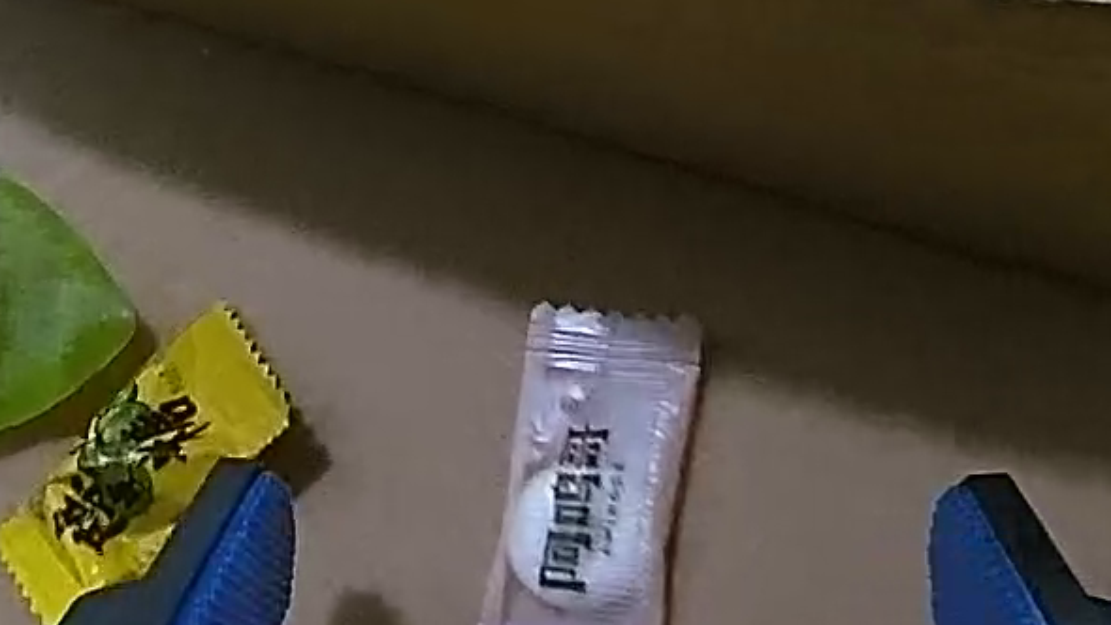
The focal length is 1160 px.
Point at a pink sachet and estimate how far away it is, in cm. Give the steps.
Position in the image: (594, 505)
Endpoints: (509, 501), (673, 522)
Apparent size = sqrt((673 - 509)**2 + (522 - 501)**2) = 165 px
True size ~ 2.0 cm
Distance = focal length * true size / apparent size = 1160 * 2.0 / 165 = 14.1 cm
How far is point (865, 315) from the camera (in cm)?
14.5
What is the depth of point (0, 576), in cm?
14.3
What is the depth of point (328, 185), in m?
0.167
